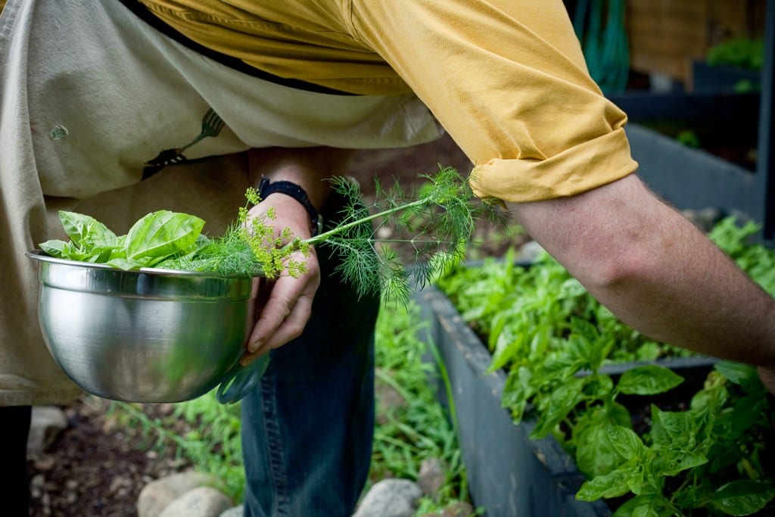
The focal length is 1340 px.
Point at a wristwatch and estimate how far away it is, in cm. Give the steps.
Pixel: (296, 195)
Opposite edges: (262, 178), (322, 222)
Span in pixels = √((322 - 262)² + (222 - 178)²) = 74 px
Real span ≈ 7.9 cm
Depth = focal length · real span / span in pixels = 1340 · 7.9 / 74 = 143.1 cm
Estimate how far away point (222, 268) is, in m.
1.167
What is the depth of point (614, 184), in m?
1.089
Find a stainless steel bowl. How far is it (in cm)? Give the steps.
Pixel: (143, 328)
Opposite edges: (38, 316), (246, 341)
Span in pixels = √((246 - 38)² + (341 - 316)²) = 209 px
Real span ≈ 17.9 cm
Depth = focal length · real span / span in pixels = 1340 · 17.9 / 209 = 114.8 cm
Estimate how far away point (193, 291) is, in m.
1.140
